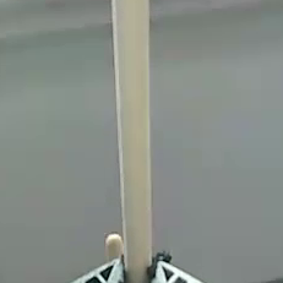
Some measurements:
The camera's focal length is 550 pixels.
The range from the camera to the upright wooden chopstick at pixel [129, 77] is 4.1 in.
The distance from the camera to pixel [60, 145] is 14.6 in.
Pixel [104, 189] sits 15.4 in from the camera.
